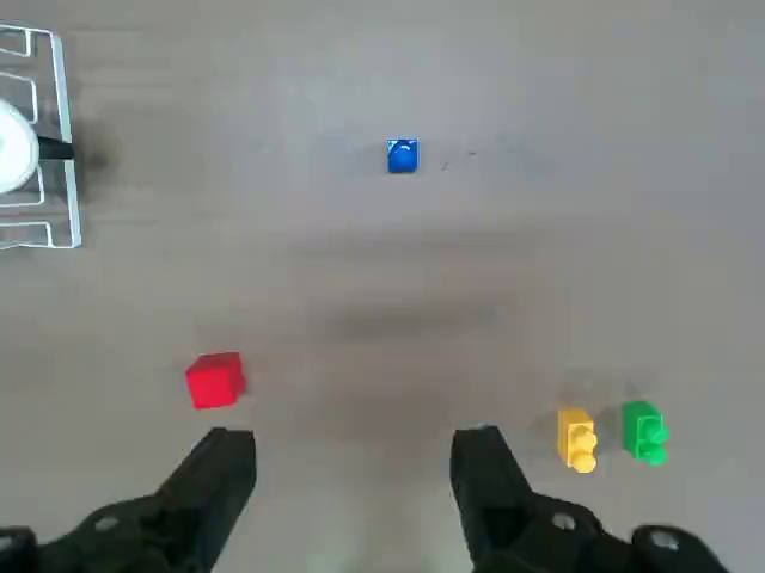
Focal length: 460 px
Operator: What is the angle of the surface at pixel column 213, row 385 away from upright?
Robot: About 88°.
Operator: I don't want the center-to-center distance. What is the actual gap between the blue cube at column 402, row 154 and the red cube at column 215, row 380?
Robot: About 281 mm.
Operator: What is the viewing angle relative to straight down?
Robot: About 14°.
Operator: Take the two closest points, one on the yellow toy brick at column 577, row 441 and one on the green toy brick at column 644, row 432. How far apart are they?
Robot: About 51 mm.
